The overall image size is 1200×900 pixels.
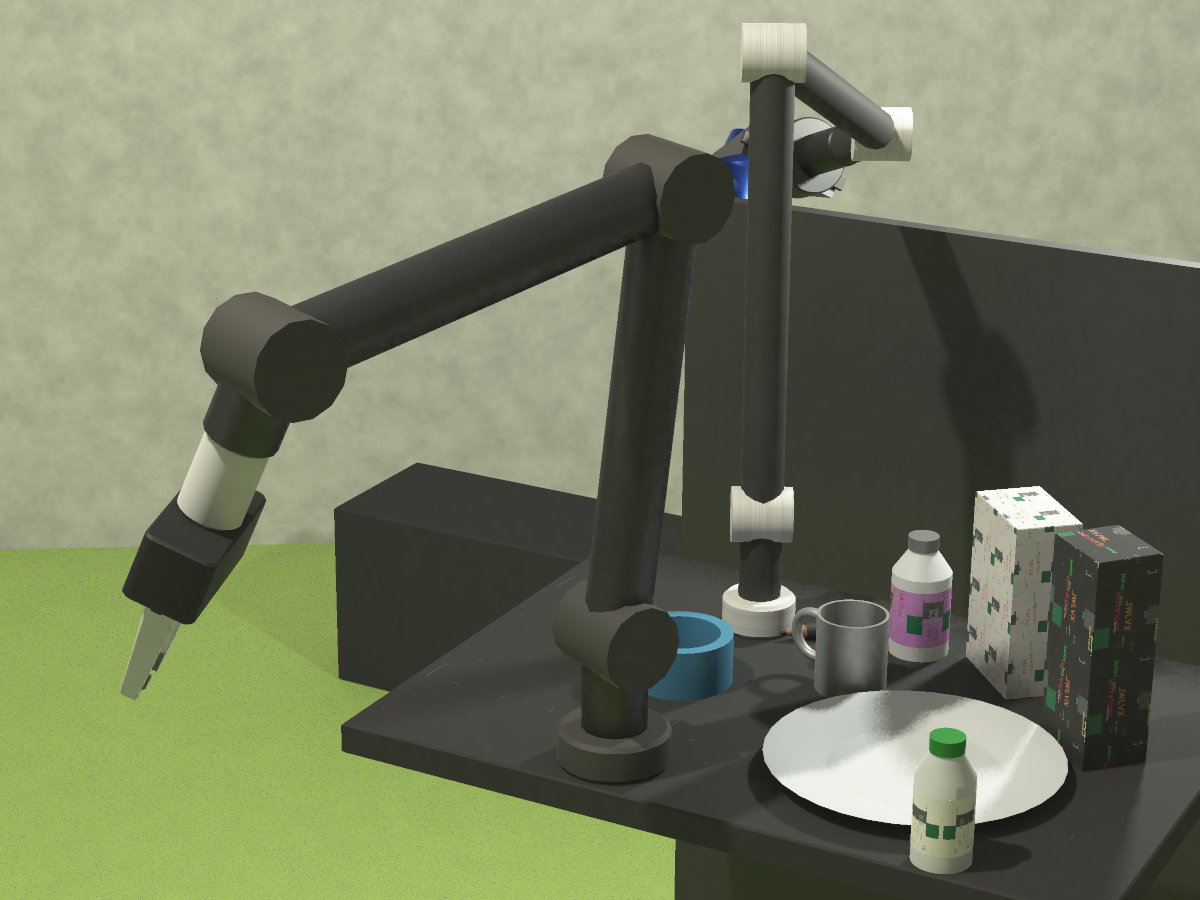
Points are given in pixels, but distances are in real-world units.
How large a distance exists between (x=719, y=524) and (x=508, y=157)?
2.051m

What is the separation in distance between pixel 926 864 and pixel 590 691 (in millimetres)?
338

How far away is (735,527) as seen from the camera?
261.3 centimetres

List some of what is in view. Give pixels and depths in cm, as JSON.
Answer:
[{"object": "box", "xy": [1013, 586], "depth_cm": 247.9}]

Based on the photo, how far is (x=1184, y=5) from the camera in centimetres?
495.9

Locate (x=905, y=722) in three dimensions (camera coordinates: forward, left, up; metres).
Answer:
(2.456, -0.280, -0.250)

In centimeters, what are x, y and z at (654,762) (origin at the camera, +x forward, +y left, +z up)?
(235.3, -4.8, -27.4)

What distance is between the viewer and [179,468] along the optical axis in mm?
5134

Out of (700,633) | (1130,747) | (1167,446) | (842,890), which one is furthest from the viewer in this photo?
(842,890)

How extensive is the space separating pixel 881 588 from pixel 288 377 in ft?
3.876

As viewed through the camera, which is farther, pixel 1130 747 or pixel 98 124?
pixel 98 124

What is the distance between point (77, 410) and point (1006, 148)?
182.1 cm

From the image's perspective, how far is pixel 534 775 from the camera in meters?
2.369

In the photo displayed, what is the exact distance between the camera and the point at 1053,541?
2.473 metres

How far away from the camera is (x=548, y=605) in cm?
272.2

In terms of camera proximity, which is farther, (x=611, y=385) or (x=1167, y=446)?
(x=1167, y=446)

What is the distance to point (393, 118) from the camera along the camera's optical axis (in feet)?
16.180

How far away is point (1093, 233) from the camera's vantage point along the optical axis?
5097 millimetres
